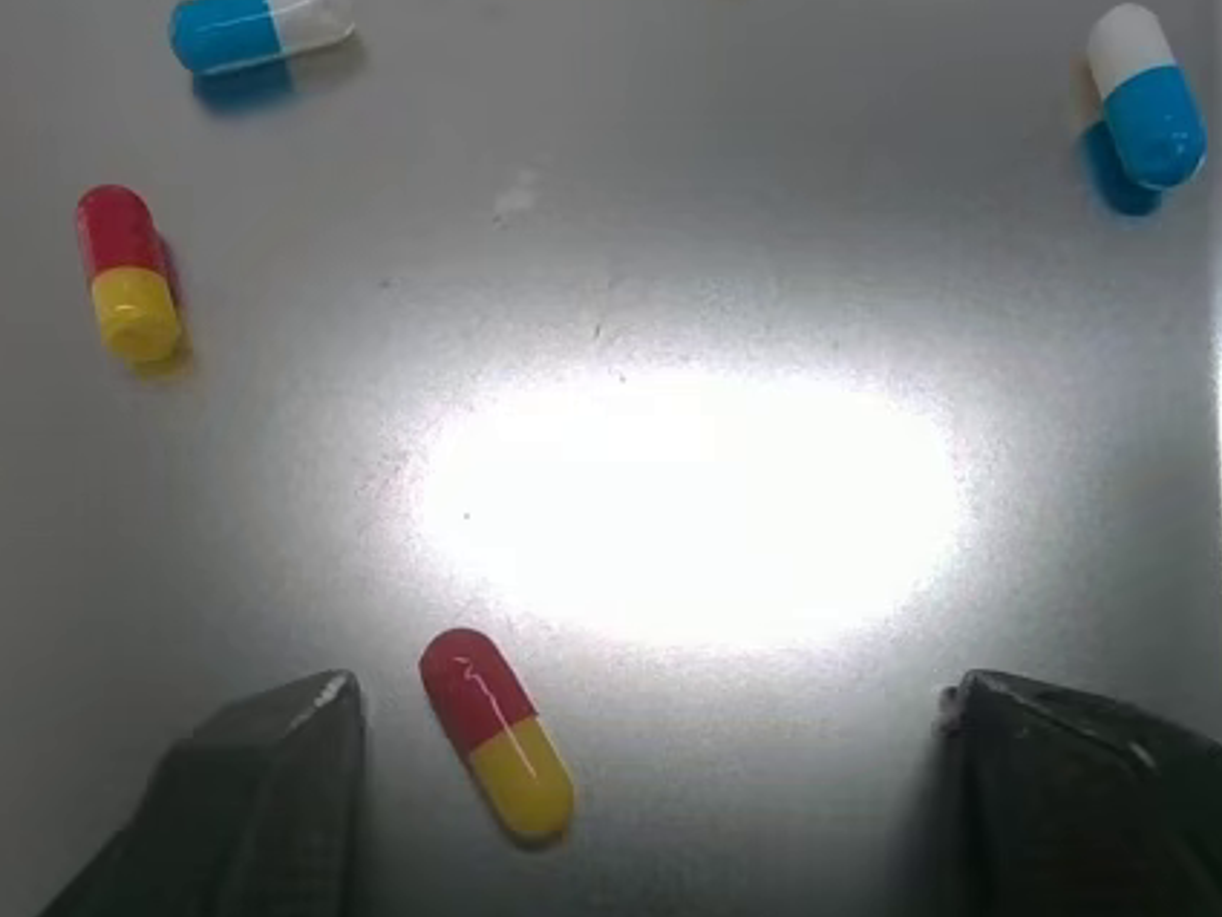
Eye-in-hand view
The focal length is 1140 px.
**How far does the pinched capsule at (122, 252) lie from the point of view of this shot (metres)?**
That's 0.112 m.

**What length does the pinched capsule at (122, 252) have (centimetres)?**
close to 1.9 cm

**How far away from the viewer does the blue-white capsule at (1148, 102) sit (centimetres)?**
Approximately 11.5 cm.

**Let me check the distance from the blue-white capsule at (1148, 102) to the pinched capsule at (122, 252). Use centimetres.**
Around 10.5 cm, point to point.

